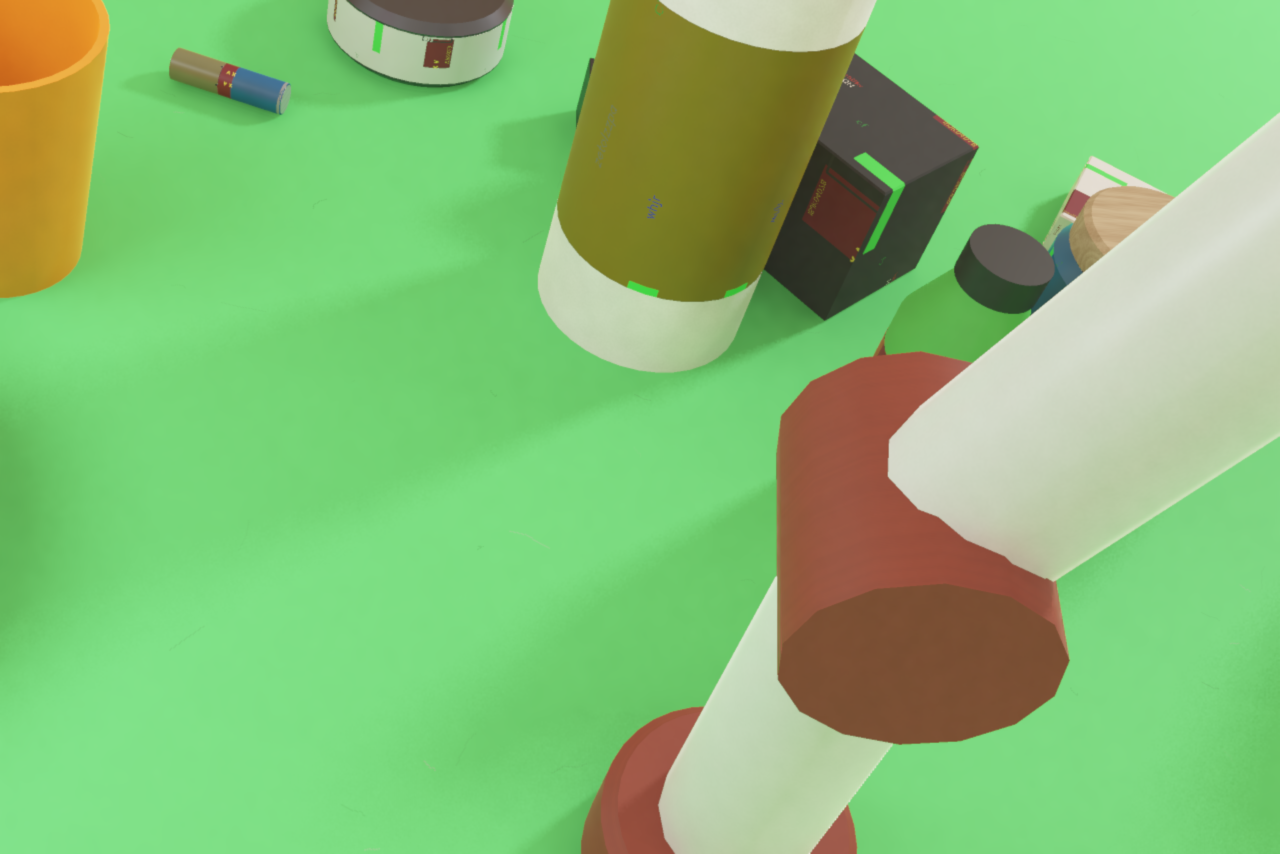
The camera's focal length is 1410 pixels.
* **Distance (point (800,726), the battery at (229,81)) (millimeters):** 413
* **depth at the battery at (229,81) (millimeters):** 609
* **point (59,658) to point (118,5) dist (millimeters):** 345
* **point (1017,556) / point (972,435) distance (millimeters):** 26
